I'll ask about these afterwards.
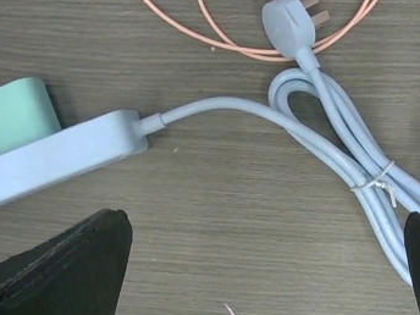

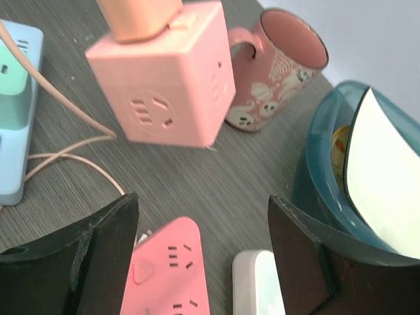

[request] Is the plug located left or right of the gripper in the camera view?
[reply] left
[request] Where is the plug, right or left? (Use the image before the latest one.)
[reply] right
